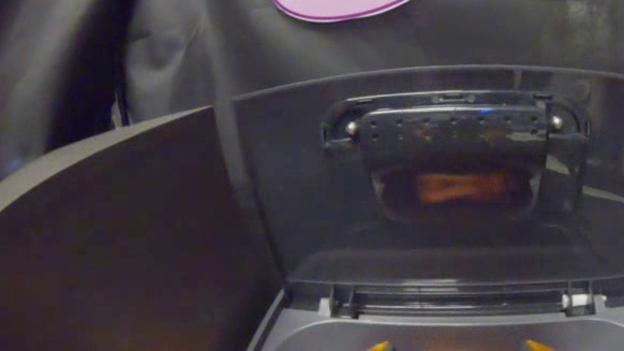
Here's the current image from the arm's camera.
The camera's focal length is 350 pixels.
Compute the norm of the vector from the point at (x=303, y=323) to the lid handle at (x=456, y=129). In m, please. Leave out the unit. 0.239
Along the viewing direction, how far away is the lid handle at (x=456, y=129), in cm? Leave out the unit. 22.7
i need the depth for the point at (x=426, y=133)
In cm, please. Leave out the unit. 23.7
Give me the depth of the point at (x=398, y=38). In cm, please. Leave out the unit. 42.8
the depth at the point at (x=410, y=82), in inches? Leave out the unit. 9.1
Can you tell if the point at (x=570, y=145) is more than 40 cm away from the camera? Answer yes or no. No.
